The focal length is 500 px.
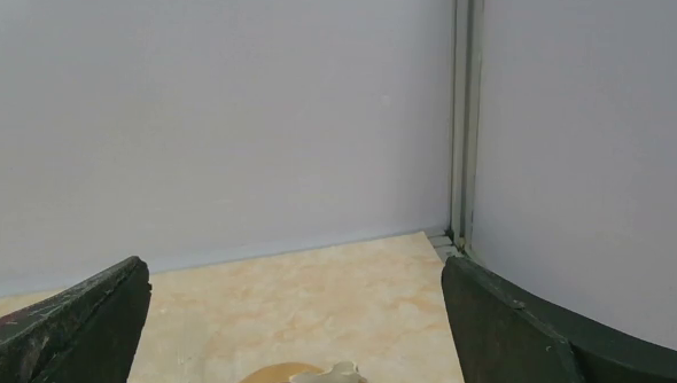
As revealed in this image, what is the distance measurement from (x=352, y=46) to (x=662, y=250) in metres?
0.441

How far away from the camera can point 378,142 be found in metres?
0.752

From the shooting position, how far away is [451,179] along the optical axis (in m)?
0.793

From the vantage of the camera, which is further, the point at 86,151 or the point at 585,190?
the point at 86,151

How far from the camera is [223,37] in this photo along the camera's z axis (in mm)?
648

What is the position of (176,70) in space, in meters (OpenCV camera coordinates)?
(-0.218, -0.162, 0.654)

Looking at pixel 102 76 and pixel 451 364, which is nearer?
pixel 451 364

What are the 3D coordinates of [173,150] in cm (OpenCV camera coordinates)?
(-23.6, -5.8, 69.9)

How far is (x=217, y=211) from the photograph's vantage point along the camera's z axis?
0.751 metres

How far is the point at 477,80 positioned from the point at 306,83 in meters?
0.240

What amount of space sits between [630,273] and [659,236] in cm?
5.2

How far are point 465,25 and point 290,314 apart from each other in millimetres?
452

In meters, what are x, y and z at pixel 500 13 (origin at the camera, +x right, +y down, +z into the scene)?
(0.199, -0.220, 0.622)

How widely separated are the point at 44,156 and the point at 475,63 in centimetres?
61.5

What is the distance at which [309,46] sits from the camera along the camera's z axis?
2.213 ft

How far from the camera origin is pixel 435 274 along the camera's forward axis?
2.270ft

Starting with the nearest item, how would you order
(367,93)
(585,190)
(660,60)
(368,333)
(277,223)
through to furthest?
1. (660,60)
2. (585,190)
3. (368,333)
4. (367,93)
5. (277,223)

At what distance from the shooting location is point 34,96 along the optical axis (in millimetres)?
635

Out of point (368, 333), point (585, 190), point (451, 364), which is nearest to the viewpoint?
point (585, 190)

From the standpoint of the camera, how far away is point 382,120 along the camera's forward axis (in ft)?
2.423

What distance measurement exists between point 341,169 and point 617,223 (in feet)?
1.285

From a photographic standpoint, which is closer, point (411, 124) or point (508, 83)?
point (508, 83)

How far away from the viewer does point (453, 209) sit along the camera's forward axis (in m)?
0.803
